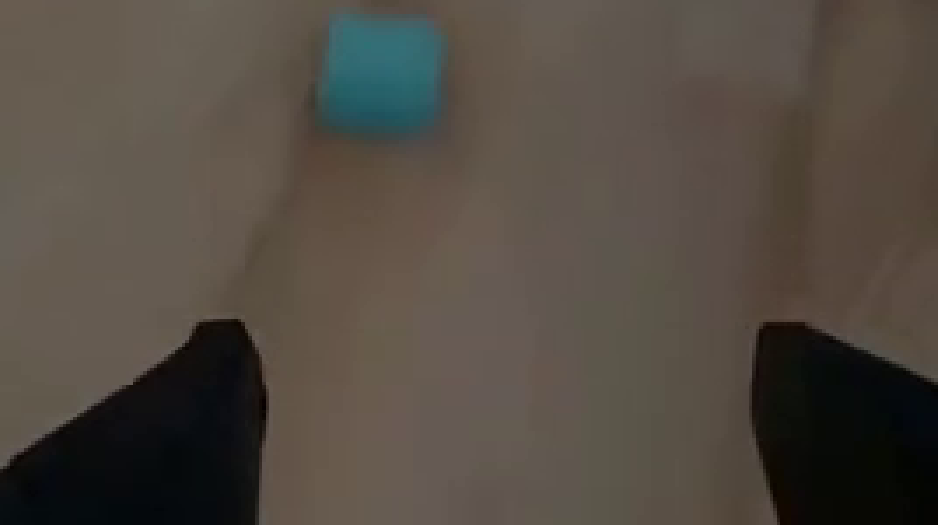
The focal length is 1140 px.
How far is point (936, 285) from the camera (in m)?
0.318
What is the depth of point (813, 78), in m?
0.355
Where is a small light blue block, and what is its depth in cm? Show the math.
Pixel: (386, 50)
Opposite edges: (323, 75), (442, 75)
Size in the image = 442 - 323 = 119 px
Physical size ≈ 3.1 cm
Distance from the camera = focal length * physical size / size in the image = 1140 * 3.1 / 119 = 29.7 cm
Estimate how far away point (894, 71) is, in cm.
36.7
